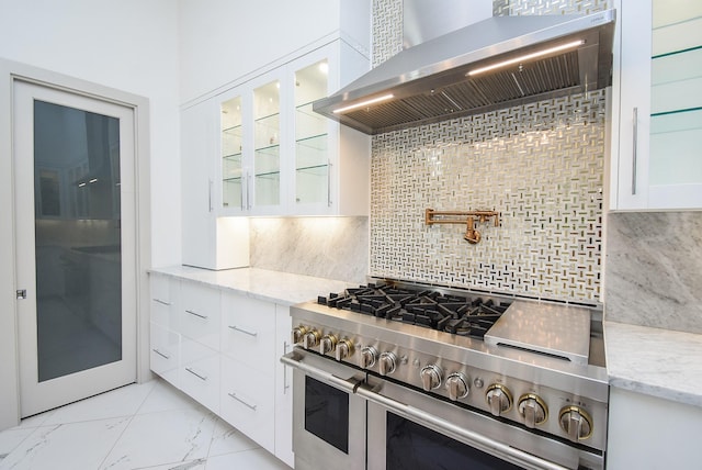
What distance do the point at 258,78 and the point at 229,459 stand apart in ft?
7.69

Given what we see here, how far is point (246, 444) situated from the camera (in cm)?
198

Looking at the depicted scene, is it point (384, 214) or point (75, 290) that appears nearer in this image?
point (384, 214)

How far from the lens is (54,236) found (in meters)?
2.33

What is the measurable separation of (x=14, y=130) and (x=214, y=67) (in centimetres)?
137

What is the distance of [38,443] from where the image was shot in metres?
1.97

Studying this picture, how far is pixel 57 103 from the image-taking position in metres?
2.33

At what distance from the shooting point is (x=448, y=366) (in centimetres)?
104

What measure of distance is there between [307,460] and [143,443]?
120 centimetres

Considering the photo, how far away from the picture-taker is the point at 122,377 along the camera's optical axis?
8.65 feet

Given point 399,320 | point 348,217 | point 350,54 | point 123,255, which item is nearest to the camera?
point 399,320

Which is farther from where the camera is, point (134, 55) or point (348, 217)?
point (134, 55)

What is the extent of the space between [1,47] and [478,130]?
9.89 ft

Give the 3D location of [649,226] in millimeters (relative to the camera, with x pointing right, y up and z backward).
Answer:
(1140, 31, -1230)

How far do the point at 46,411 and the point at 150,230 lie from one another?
4.75ft

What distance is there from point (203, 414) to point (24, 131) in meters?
2.30

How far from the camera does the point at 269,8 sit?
2.10m

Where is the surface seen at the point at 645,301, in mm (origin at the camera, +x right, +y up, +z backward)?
(1135, -256, -1244)

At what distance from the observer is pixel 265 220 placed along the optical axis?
2.70m

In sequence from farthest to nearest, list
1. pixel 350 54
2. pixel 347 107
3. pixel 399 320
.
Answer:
pixel 350 54 > pixel 347 107 > pixel 399 320

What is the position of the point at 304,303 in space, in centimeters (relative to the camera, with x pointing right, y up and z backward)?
(-22, -33, -154)

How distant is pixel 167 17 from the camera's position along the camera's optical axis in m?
2.84
